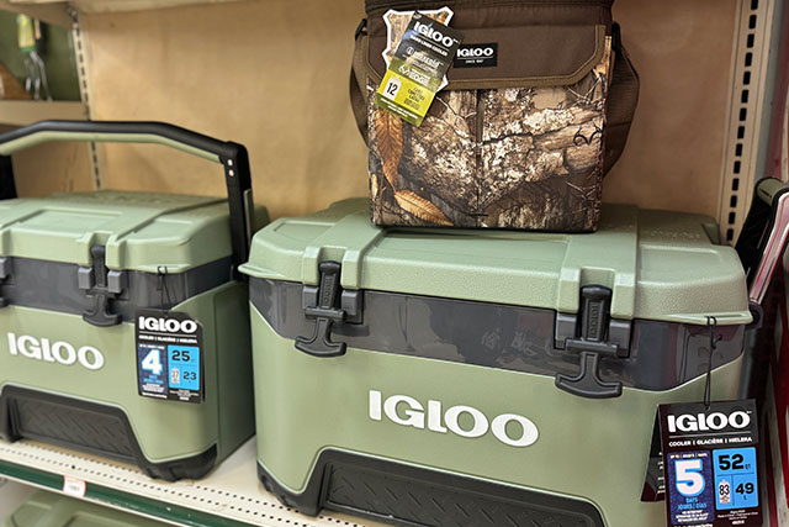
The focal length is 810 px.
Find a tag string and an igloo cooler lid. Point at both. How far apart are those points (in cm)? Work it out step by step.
Tag string: pixel (709, 364), depth ≈ 94.3 cm
Igloo cooler lid: pixel (519, 262), depth ≈ 101.0 cm
Gap in the image plane ≈ 24.2 cm
Depth gap = 101.0 - 94.3 = 6.7 cm
Total distance = √(gap in the image plane² + depth gap²) = √(24.2² + 6.7²) = 25.1 cm
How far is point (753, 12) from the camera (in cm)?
131.1
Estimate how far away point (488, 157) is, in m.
1.102
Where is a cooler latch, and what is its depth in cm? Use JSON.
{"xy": [593, 347], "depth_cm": 94.6}
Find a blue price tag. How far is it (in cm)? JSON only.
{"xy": [169, 356], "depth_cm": 121.9}
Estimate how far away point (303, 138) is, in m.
1.665
